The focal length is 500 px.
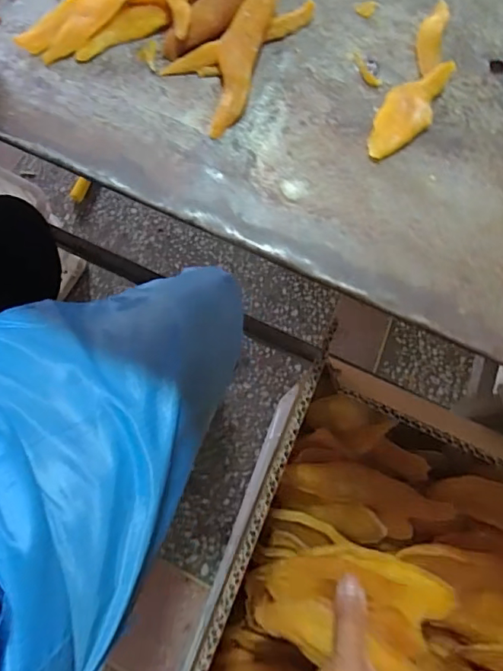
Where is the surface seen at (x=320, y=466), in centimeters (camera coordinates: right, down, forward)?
(6.6, 11.3, 53.6)

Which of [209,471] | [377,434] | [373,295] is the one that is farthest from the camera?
[209,471]

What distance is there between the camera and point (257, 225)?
317 mm

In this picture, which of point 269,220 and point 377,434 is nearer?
point 269,220

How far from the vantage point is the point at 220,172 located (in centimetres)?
32.2

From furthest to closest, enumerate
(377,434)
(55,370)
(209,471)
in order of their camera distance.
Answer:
(209,471) → (377,434) → (55,370)

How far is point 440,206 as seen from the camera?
327 millimetres

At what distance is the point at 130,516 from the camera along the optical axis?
46.5cm

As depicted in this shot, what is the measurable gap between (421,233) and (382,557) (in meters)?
0.292

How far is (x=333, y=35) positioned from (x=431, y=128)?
111mm

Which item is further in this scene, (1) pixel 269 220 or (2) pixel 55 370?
(2) pixel 55 370

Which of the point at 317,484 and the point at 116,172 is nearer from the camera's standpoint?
the point at 116,172

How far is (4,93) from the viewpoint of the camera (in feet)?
1.082

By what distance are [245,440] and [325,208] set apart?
29.79 inches

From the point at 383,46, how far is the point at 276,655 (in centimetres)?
53.3

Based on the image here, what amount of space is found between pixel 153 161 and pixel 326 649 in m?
0.369

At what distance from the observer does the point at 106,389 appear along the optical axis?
491mm

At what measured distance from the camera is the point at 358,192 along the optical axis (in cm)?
32.6

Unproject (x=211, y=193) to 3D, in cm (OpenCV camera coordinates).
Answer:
(-2.6, -9.5, 31.8)

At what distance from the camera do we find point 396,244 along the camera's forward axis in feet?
1.044

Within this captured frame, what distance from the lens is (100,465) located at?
46.3 centimetres

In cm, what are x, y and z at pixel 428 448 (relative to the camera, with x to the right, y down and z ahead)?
(19.1, 10.8, 59.8)

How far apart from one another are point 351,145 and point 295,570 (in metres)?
0.351
